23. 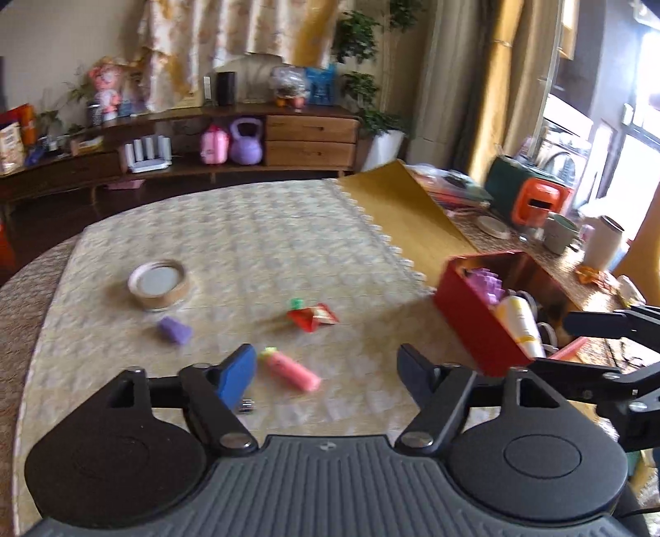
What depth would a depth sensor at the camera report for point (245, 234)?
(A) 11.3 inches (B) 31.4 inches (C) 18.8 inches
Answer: C
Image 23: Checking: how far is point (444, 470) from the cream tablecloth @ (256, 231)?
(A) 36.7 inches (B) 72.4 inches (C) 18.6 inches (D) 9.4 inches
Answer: C
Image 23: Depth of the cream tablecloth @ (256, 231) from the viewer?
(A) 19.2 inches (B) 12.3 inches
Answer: A
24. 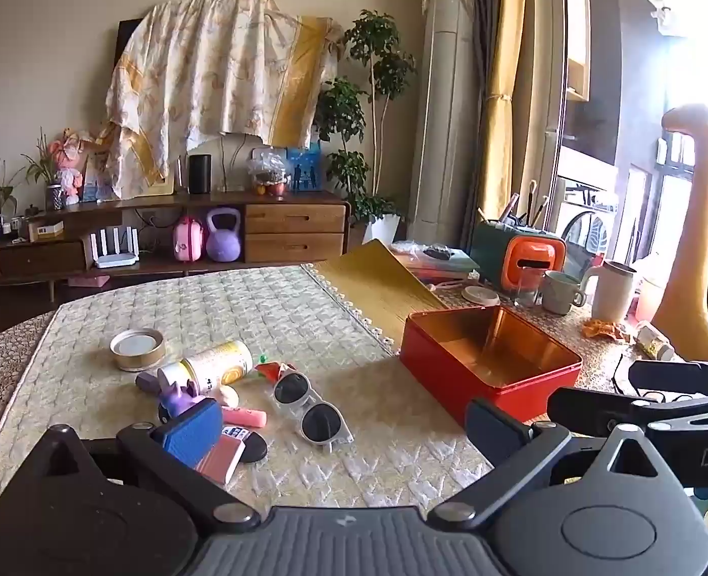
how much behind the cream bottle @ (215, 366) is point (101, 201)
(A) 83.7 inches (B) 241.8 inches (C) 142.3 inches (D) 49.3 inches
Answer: D
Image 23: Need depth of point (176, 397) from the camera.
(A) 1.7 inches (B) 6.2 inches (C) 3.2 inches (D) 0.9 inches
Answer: C
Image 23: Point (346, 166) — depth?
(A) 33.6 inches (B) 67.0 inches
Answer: B
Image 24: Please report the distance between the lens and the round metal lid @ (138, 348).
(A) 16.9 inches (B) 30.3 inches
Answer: A
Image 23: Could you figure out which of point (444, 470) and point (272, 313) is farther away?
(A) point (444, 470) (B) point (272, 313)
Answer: B
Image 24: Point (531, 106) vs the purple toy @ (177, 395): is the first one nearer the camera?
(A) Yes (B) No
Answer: B
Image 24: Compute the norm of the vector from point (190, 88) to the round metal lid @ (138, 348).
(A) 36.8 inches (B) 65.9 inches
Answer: B
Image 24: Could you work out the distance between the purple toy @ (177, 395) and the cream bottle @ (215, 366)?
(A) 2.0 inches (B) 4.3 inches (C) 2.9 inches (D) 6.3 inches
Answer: C
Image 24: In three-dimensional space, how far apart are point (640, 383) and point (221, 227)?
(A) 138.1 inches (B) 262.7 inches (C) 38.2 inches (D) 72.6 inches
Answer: D
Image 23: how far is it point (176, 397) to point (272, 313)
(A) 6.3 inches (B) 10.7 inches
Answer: B
